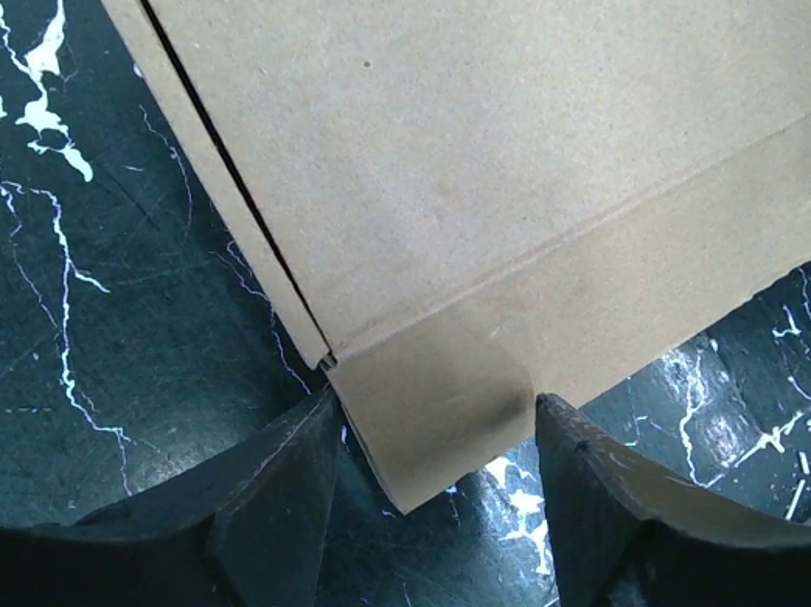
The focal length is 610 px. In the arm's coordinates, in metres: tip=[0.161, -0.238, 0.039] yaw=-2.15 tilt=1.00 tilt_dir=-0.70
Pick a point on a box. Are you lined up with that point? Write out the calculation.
Box: at (497, 173)
Spot straight below the gripper: (435, 408)
Gap right in the image ~ 0.010 m
Gap up in the image ~ 0.054 m
Image right, in the arm's axes = (cos(yaw), sin(yaw)) = (cos(-2.15), sin(-2.15)) = (-0.547, -0.837)
Image up, in the arm's axes = (-sin(yaw), cos(yaw)) = (0.837, -0.547)
Move = gap right * image right + gap up * image up = 0.010 * (-0.547, -0.837) + 0.054 * (0.837, -0.547) = (0.040, -0.038) m
Target = tip + move = (0.161, -0.238) + (0.040, -0.038) = (0.201, -0.276) m
Length of the move = sqrt(0.040**2 + (-0.038)**2) = 0.055 m
Lined up (within 0.02 m)? 0.055 >= 0.02, so no
